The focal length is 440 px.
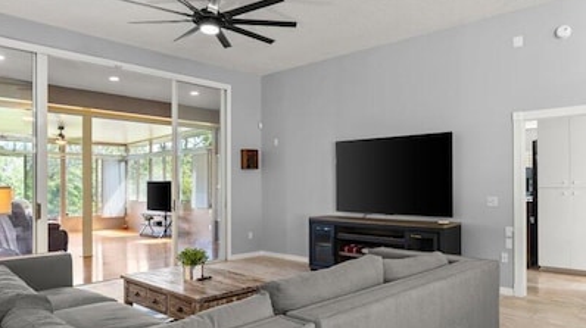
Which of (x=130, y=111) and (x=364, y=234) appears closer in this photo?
(x=364, y=234)

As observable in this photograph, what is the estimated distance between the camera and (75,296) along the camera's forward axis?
10.5ft

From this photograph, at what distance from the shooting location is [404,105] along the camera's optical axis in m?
5.76

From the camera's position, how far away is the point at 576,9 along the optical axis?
4299 millimetres

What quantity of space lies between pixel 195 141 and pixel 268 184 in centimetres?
143

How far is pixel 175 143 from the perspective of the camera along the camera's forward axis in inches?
261

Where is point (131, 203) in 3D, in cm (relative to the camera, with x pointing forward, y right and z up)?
(1198, -421, -106)

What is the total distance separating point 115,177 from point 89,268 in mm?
5950

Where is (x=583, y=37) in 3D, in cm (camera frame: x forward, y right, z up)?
(423, 288, 125)

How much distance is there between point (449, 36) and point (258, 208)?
411 cm

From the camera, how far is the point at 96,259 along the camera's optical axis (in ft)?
24.1

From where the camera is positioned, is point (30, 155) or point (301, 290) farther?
point (30, 155)

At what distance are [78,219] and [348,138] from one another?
777 centimetres

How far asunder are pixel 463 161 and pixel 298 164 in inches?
109

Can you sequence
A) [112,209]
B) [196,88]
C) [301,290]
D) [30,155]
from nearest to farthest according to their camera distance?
[301,290] < [30,155] < [196,88] < [112,209]

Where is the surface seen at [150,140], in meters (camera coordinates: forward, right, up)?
(11.14, -3.43, 0.56)

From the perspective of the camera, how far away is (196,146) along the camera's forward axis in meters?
6.99

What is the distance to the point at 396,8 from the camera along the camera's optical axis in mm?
4754

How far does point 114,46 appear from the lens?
6.00 meters

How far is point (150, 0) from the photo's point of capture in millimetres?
4704

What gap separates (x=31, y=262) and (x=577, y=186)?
616cm

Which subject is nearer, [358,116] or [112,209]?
[358,116]

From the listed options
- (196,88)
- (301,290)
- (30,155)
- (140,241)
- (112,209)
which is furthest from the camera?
(112,209)
